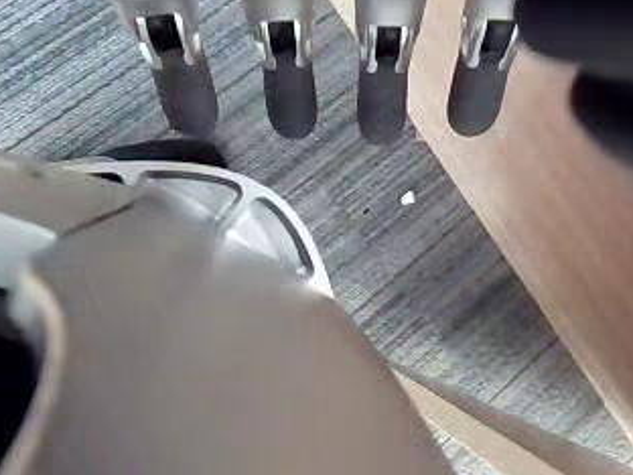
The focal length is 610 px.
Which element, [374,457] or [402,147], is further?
[402,147]

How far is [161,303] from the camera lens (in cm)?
9.7

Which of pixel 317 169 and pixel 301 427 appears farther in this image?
pixel 317 169

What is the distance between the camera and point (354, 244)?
611 mm

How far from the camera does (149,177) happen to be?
17.2 centimetres

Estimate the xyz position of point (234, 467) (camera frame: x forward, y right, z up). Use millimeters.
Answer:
(74, -10, -27)

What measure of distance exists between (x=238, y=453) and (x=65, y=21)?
0.57m

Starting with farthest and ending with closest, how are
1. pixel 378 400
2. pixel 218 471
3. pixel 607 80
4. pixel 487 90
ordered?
pixel 487 90 > pixel 378 400 > pixel 218 471 > pixel 607 80

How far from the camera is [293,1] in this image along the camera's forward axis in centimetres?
14.0

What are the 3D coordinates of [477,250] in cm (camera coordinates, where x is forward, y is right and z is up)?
(63.8, 17.1, -1.3)

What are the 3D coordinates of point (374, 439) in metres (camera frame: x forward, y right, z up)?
(0.091, 0.009, -0.030)

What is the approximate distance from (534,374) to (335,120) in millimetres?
347

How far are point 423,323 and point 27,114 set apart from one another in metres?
0.42

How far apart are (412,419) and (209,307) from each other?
0.127ft

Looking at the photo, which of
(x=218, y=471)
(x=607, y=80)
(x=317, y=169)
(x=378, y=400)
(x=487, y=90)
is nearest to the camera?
(x=607, y=80)

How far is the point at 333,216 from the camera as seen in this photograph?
60.7 centimetres

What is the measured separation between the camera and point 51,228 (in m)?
0.11

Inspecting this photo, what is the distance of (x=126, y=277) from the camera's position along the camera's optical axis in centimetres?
10.1

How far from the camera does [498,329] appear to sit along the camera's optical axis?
644 millimetres

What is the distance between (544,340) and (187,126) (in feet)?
1.92

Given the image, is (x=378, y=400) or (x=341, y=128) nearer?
(x=378, y=400)

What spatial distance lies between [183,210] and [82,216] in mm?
34

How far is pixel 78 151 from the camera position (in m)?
0.56
